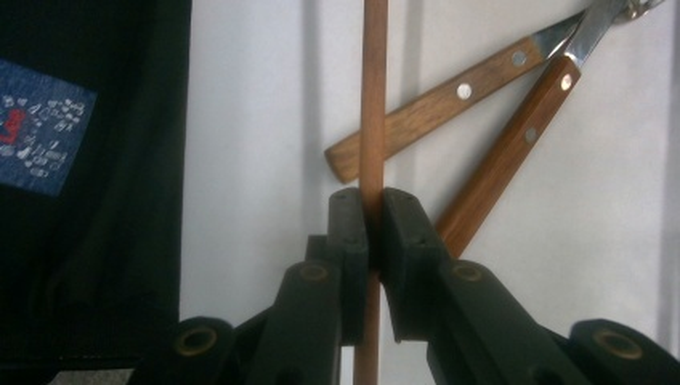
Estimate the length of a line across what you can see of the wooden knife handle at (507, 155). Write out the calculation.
Actual span ≈ 1.4 cm
Edge pixels: (492, 145), (520, 164)
Span in pixels = √((520 − 492)² + (164 − 145)²) = 34 px
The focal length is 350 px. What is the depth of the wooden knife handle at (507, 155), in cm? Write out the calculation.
Depth = focal length × actual span / span in pixels = 350 × 1.4 / 34 = 14.4 cm
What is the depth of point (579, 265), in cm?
16.0
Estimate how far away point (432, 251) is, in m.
0.072
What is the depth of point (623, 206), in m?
0.162
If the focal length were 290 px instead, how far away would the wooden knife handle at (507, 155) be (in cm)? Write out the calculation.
Depth = focal length × actual span / span in pixels = 290 × 1.4 / 34 = 11.9 cm
